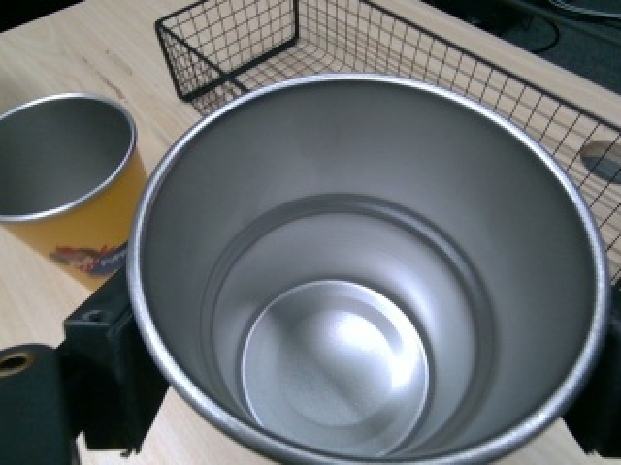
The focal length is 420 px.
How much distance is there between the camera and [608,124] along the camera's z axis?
258mm

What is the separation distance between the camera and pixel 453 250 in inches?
4.02

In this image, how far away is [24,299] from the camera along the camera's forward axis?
281 mm

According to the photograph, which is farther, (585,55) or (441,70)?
(585,55)

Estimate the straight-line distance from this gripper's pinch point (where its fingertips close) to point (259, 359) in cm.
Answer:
3.7

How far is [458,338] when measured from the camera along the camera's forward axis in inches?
4.00

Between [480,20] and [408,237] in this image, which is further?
[480,20]

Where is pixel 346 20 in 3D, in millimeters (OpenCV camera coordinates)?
(36, -217, 430)

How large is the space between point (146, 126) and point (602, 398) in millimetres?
382

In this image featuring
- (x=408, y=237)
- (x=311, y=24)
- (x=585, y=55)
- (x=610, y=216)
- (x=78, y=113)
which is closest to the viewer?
(x=408, y=237)

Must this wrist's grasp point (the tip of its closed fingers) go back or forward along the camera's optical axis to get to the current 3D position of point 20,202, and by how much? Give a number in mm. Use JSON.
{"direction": "forward", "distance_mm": 117}

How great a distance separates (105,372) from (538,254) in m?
0.080

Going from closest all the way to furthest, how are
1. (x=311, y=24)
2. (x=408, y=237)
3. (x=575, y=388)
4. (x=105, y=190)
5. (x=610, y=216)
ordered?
(x=575, y=388)
(x=408, y=237)
(x=105, y=190)
(x=610, y=216)
(x=311, y=24)

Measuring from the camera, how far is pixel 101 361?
6.6 centimetres

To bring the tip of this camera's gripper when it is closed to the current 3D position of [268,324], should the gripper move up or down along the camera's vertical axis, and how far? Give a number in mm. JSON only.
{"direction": "down", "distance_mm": 21}

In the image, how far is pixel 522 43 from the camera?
1.550 metres

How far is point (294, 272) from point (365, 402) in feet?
0.134

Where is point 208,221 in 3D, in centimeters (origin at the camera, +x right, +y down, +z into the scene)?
(-2.2, -0.2, 9.0)

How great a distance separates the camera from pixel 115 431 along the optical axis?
0.071 meters

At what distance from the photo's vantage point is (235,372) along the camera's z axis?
0.362 feet

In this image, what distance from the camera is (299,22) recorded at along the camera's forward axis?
0.465 meters

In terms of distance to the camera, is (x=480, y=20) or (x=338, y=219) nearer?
(x=338, y=219)

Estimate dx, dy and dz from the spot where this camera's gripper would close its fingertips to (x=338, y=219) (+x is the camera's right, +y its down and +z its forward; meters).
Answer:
(0.001, -0.010, 0.003)

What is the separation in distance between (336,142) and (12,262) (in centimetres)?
30.1

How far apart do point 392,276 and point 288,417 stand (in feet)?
0.156

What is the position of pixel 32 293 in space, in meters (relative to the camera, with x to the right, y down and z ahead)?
(-0.190, 0.042, 0.283)

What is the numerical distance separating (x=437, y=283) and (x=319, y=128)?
50 mm
